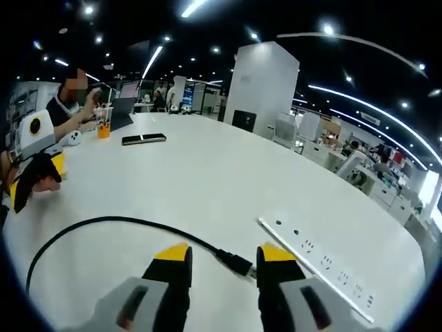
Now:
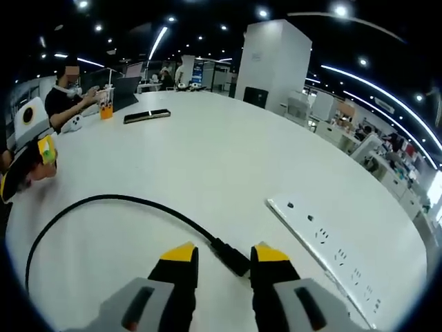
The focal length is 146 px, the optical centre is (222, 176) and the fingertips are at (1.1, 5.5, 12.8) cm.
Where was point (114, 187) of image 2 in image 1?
[115, 205]
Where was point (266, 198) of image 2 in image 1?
[257, 218]
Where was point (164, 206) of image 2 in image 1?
[164, 225]
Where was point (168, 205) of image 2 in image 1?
[167, 224]
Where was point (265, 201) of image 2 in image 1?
[256, 220]
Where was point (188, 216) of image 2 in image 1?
[186, 231]
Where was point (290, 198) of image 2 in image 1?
[278, 215]
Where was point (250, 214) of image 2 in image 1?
[243, 230]
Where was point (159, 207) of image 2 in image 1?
[158, 226]
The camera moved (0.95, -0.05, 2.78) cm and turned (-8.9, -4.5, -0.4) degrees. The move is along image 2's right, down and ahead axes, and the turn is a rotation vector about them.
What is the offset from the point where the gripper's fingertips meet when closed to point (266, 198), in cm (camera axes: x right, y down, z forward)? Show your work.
Match in image 1: (257, 218)
Lens distortion: small
Without the rotation = (257, 218) rotated by (8.9, 4.5, 0.4) degrees = (268, 195)
Disparity in y = 195 - 198 = -3 px, too small to triangulate
Estimated depth ≈ 19.2 cm
Right of the camera ≈ 6.0 cm
Down from the camera ≈ 3.0 cm
Offset = (right, down, depth) - fingertips = (6.0, 3.0, 19.2) - (1.1, 5.5, 12.8) = (4.9, -2.5, 6.4) cm
If I closed now, would that point be between the fingertips? no
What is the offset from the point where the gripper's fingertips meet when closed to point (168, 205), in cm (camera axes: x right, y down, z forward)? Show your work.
Match in image 1: (167, 224)
Lens distortion: too large to triangulate
Estimated depth ≈ 16.0 cm
Right of the camera ≈ -6.3 cm
Down from the camera ≈ 3.3 cm
Offset = (right, down, depth) - fingertips = (-6.3, 3.3, 16.0) - (1.1, 5.5, 12.8) = (-7.4, -2.2, 3.2) cm
If I closed now, would that point be between the fingertips? no
